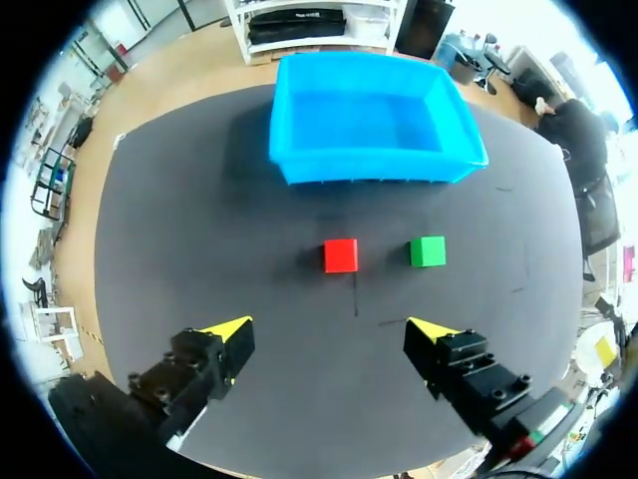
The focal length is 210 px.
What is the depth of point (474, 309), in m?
0.219
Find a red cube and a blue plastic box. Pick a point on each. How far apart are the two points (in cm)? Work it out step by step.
Red cube: at (341, 254), depth ≈ 19.5 cm
Blue plastic box: at (368, 165), depth ≈ 19.1 cm
Gap in the image plane ≈ 9.0 cm
Depth gap = 19.5 - 19.1 = 0.4 cm
Straight-line distance = √(gap in the image plane² + depth gap²) = √(9.0² + 0.4²) = 9.0 cm
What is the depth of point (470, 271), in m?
0.225
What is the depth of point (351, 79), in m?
0.222
